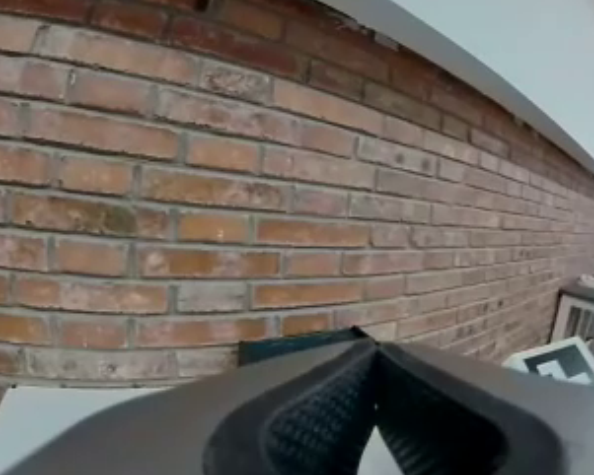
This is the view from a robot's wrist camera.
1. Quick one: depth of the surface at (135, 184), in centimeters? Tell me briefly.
Seen from the camera, the surface at (135, 184) lies at a depth of 43.4 cm.
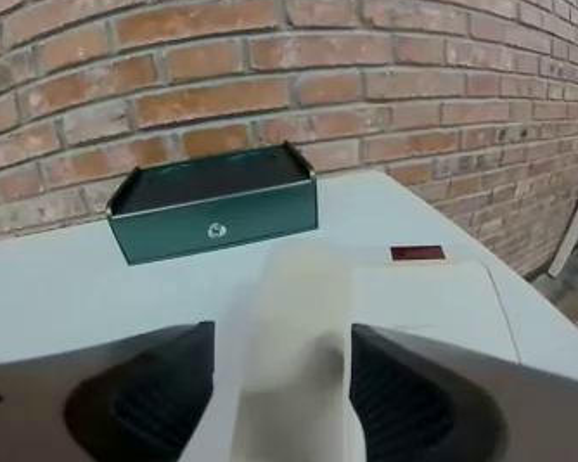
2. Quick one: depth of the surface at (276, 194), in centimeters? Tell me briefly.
Seen from the camera, the surface at (276, 194) lies at a depth of 29.4 cm.
